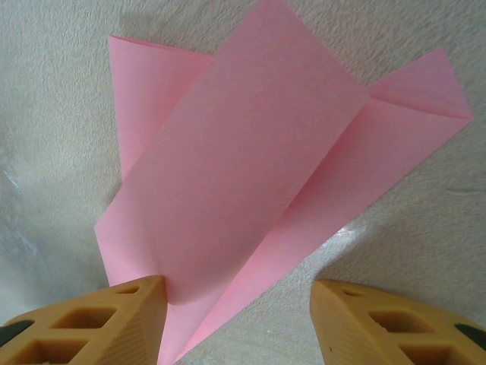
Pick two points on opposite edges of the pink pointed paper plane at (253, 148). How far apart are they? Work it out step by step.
True size ~ 6.1 cm
Edge pixels: (173, 48), (326, 239)
Apparent size = sqrt((326 - 173)**2 + (239 - 48)**2) = 245 px
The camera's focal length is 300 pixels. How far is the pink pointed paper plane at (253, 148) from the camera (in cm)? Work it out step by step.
Distance = focal length * true size / apparent size = 300 * 6.1 / 245 = 7.5 cm
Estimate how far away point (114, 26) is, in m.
0.079
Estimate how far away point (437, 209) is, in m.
0.065
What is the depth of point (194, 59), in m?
0.071
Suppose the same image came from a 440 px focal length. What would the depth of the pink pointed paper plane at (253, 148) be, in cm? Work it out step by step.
Distance = focal length * true size / apparent size = 440 * 6.1 / 245 = 11.0 cm
